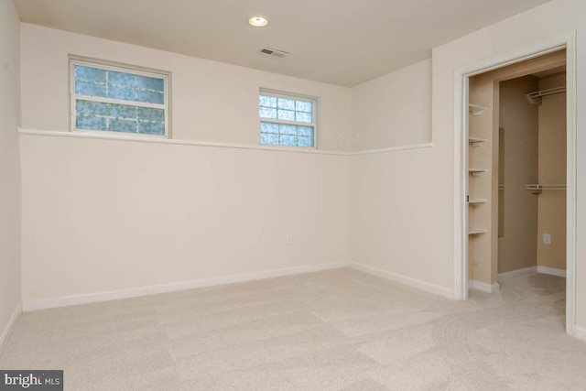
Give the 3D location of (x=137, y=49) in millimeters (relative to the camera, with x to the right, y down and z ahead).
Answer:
(-1585, -1487, 3594)

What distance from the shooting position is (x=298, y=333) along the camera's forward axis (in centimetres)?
256

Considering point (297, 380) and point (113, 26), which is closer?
point (297, 380)

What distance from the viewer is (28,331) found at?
2.56m

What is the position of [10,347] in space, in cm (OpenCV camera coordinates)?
(-185, 99, 230)

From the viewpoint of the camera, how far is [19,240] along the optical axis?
2.96 m

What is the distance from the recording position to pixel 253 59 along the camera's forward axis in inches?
154

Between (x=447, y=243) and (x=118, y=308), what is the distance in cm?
315

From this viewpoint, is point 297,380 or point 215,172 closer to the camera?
point 297,380

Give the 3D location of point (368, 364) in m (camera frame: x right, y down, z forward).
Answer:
(0.45, 1.01, 2.09)

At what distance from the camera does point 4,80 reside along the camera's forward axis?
7.98ft

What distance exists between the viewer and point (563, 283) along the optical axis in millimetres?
3926

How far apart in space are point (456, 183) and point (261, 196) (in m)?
2.11

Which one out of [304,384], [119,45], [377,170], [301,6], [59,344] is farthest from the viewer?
[377,170]

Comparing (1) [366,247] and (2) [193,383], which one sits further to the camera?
(1) [366,247]

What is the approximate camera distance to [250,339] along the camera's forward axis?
8.09ft

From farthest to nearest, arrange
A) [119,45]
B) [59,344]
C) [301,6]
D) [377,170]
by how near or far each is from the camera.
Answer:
1. [377,170]
2. [119,45]
3. [301,6]
4. [59,344]

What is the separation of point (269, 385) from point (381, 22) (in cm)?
292

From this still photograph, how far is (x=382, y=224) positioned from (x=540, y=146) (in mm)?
2375

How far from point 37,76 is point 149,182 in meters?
1.33

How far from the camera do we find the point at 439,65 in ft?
11.6

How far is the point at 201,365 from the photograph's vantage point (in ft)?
6.86

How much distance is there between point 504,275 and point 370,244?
162cm
